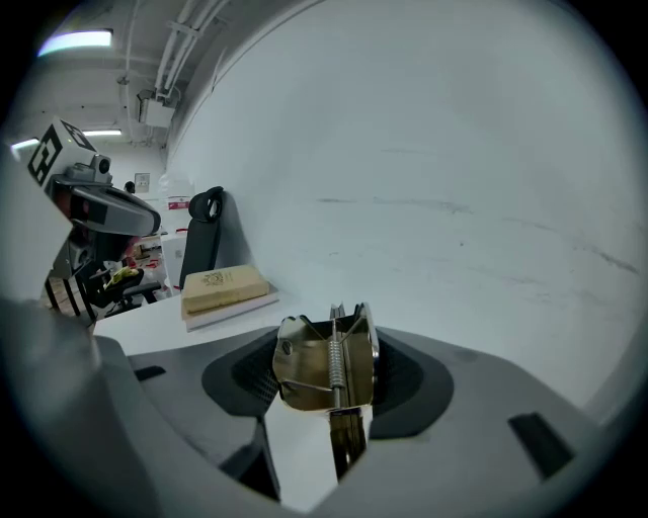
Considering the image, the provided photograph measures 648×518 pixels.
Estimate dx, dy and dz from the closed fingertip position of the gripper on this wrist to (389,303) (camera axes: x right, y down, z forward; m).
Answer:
(0.152, 0.056, 0.218)

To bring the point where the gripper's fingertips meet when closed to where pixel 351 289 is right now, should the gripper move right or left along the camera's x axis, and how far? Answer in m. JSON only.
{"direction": "right", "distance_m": 0.072}

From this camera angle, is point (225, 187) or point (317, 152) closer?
point (317, 152)

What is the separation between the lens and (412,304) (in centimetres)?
29.5

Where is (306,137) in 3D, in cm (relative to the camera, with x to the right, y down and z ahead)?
(-5.3, -32.3, 35.5)

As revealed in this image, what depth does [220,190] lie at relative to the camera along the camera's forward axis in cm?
58.0

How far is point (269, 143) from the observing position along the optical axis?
43.0 cm

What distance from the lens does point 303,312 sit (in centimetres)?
41.8

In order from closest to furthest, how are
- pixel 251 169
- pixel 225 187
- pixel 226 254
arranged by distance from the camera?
pixel 251 169 → pixel 225 187 → pixel 226 254

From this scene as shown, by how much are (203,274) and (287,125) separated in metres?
0.52

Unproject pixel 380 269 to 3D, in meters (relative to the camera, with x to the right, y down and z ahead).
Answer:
(0.119, 0.032, 0.322)

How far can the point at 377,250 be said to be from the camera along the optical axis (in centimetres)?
31.9

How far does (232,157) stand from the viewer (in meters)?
0.57

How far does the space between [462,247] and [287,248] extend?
0.44 meters

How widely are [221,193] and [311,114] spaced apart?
1.984ft

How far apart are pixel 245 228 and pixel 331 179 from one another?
0.42m

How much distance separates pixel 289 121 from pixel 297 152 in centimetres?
12.3

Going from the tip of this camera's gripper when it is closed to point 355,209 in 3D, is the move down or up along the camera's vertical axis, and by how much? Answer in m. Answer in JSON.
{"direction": "up", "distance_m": 0.153}

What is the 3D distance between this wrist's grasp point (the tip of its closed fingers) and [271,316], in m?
0.33

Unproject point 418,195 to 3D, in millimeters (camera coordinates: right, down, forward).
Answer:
(177, -113, 254)

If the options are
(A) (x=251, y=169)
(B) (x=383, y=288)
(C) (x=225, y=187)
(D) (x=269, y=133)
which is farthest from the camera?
(C) (x=225, y=187)

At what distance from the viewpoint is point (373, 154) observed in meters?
0.28

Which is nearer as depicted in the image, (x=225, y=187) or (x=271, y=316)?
(x=271, y=316)

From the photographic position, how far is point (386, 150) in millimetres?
265

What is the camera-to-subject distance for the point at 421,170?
0.24 m

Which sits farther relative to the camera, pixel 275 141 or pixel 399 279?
pixel 275 141

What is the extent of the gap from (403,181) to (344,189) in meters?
0.13
